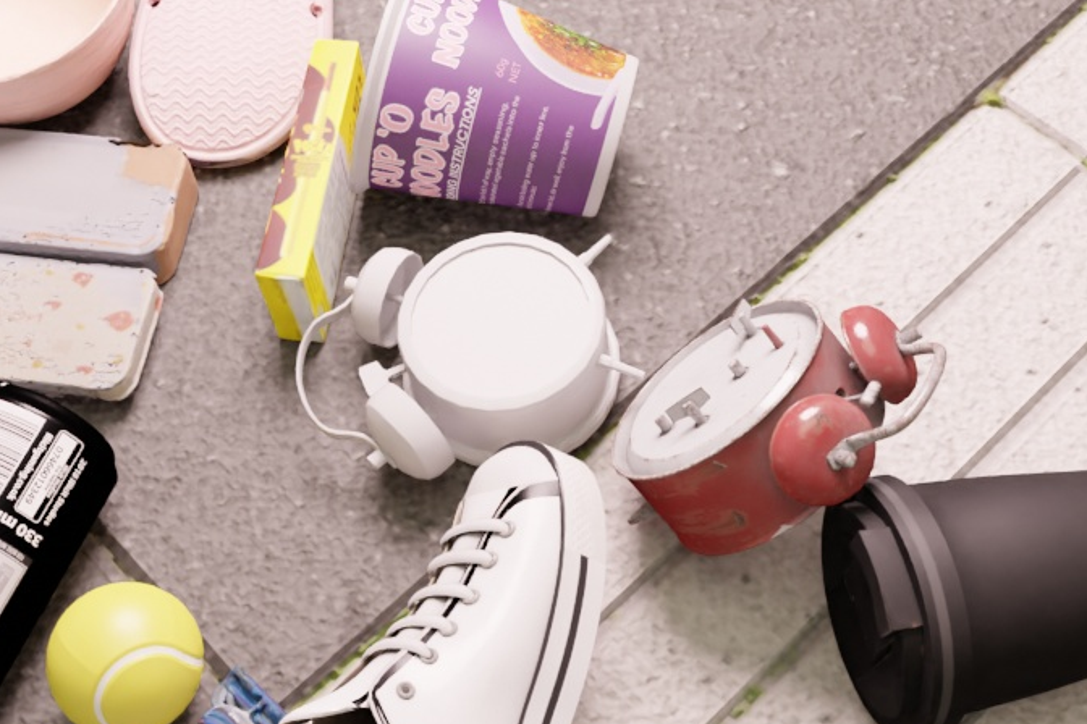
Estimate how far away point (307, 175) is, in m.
0.74
